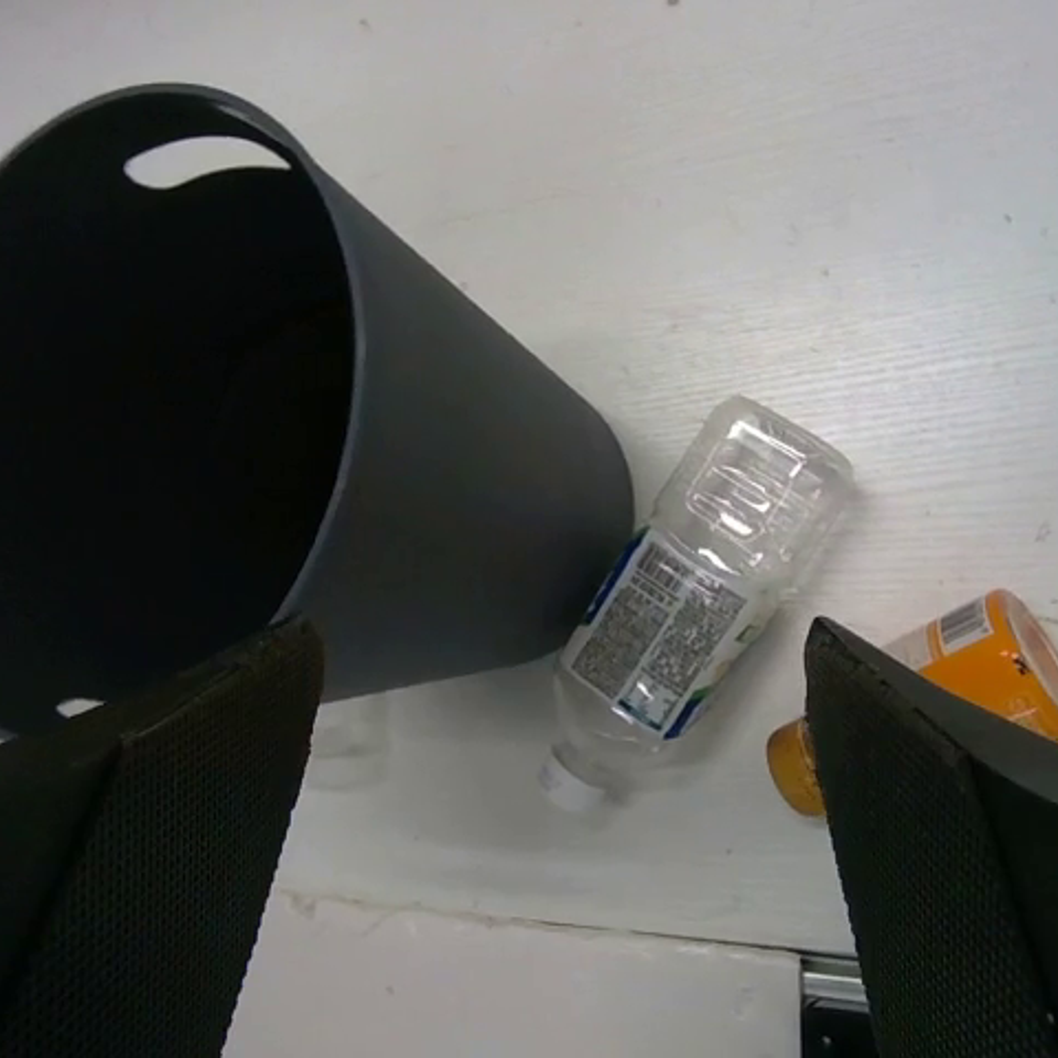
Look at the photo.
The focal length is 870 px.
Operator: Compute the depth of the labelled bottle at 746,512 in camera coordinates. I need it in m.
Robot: 0.36m
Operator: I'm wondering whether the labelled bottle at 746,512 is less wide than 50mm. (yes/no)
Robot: No
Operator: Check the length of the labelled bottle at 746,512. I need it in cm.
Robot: 20cm
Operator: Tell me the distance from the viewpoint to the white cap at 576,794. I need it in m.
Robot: 0.39m
